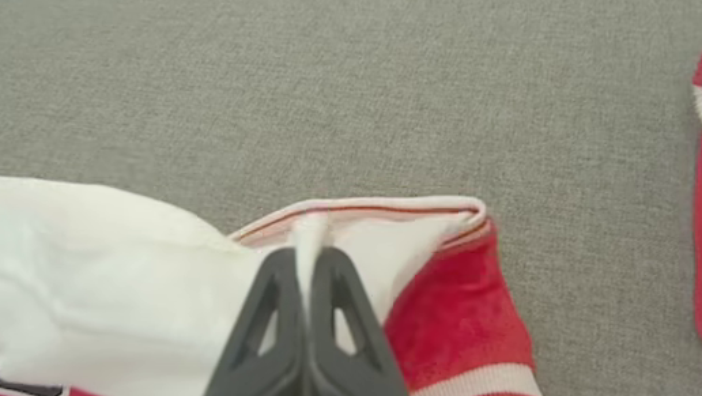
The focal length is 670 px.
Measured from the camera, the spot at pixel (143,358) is 13 cm away.
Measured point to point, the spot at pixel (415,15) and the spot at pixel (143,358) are 21 cm apart.
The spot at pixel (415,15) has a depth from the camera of 29 cm.
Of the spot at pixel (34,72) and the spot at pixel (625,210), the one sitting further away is the spot at pixel (34,72).
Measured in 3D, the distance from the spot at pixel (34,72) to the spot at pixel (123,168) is 9 cm.
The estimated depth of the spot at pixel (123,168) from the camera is 25 cm.
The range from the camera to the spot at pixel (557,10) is 28 cm.
